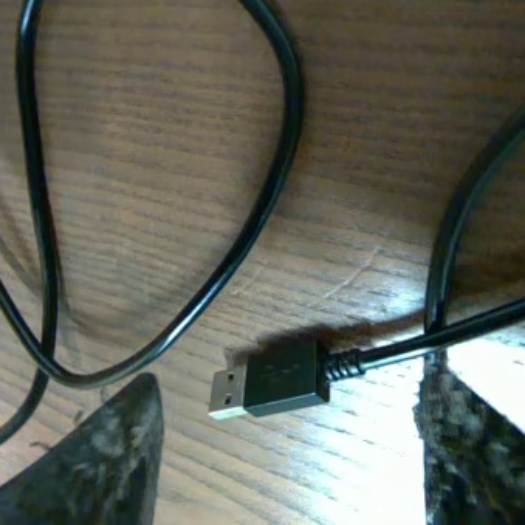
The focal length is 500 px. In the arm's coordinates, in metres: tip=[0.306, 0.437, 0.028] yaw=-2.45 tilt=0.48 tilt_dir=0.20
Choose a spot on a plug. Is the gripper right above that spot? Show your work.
Plug: at (276, 384)
Where the gripper would land: (332, 365)
Error right in the image ≈ -0.014 m
Error up in the image ≈ -0.007 m
Image right, in the arm's axes = (cos(yaw), sin(yaw)) = (cos(-2.45), sin(-2.45)) = (-0.770, -0.638)
Image up, in the arm's axes = (-sin(yaw), cos(yaw)) = (0.638, -0.770)
Move = error right * image right + error up * image up = -0.014 * (-0.770, -0.638) + (-0.007) * (0.638, -0.770) = (0.006, 0.014) m
Target = tip + move = (0.306, 0.437) + (0.006, 0.014) = (0.312, 0.451) m
Length of the move = sqrt(0.006^2 + 0.014^2) = 0.015 m
Lined up (within 0.02 m)? 0.015 < 0.02, so yes
